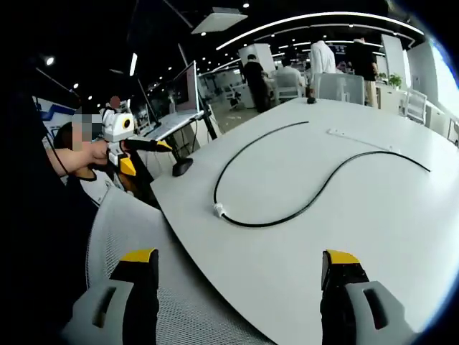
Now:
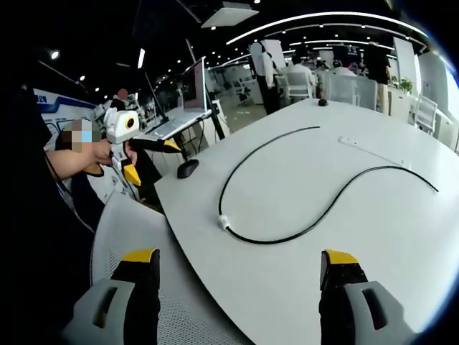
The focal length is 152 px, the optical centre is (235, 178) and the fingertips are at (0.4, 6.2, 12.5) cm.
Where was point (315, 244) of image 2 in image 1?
[309, 224]
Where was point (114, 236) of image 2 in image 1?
[111, 230]
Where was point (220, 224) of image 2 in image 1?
[216, 212]
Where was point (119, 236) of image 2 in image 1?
[116, 231]
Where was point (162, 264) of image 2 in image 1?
[160, 264]
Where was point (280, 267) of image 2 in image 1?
[275, 248]
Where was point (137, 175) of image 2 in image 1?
[133, 167]
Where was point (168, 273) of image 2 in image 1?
[167, 270]
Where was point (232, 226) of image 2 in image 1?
[227, 212]
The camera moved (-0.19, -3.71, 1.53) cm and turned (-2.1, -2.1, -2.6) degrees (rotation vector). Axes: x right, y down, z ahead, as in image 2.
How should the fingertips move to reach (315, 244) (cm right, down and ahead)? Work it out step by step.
In image 1: (309, 224)
Lens distortion: too large to triangulate
Estimated depth: about 22.3 cm
Right of the camera: about 14.1 cm
Down from the camera: about 11.5 cm
Offset = (right, down, depth) - fingertips = (14.1, 11.5, 22.3) - (0.4, 6.2, 12.5) = (13.7, 5.3, 9.8) cm
Between the fingers? no
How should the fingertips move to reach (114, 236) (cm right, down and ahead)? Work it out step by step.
In image 1: (111, 230)
Lens distortion: too large to triangulate
Estimated depth: about 20.9 cm
Right of the camera: about -23.5 cm
Down from the camera: about 11.2 cm
Offset = (right, down, depth) - fingertips = (-23.5, 11.2, 20.9) - (0.4, 6.2, 12.5) = (-23.9, 5.0, 8.4) cm
Between the fingers? no
